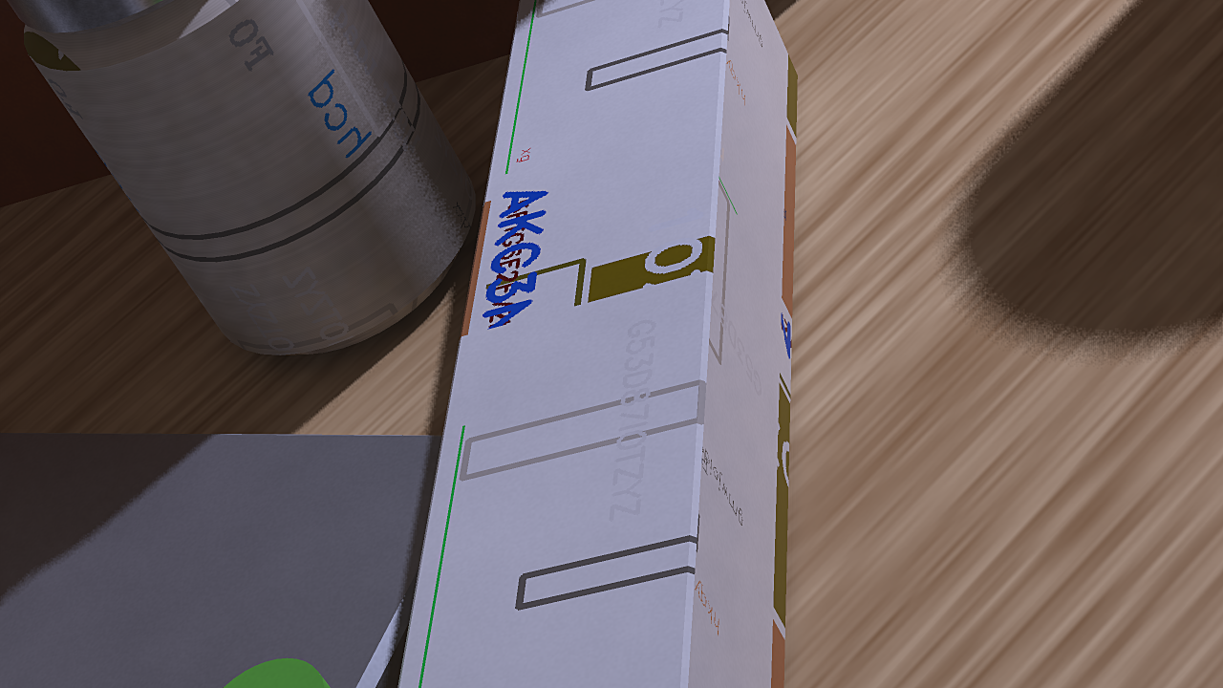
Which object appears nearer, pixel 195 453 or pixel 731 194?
pixel 731 194

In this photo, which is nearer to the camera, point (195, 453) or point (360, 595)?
point (360, 595)

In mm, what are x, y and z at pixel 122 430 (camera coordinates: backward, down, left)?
(-486, 18, 102)

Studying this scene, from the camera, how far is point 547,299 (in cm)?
39.3

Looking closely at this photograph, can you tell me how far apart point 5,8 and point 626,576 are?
268 millimetres

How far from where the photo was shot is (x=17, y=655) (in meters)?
0.425

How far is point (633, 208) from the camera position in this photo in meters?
0.402

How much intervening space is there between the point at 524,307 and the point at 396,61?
88 millimetres

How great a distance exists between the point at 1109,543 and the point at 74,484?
208 millimetres

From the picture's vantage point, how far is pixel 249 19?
425 millimetres

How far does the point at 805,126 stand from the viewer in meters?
0.467

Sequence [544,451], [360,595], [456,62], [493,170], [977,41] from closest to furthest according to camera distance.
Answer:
[544,451] < [360,595] < [493,170] < [977,41] < [456,62]

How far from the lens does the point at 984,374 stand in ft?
1.297

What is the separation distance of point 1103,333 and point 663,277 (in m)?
0.075

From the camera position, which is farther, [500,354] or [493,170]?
[493,170]

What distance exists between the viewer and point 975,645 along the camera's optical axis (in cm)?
35.4

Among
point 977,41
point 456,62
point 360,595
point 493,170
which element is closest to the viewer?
point 360,595

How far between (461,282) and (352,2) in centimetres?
6.3

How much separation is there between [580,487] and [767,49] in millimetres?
136

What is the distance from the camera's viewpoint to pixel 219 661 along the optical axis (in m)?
0.402

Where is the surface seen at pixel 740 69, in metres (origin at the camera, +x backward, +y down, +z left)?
(-0.434, -0.051, -0.024)

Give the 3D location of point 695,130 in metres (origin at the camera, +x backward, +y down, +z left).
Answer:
(-0.412, -0.038, -0.015)

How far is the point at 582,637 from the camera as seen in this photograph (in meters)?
0.332
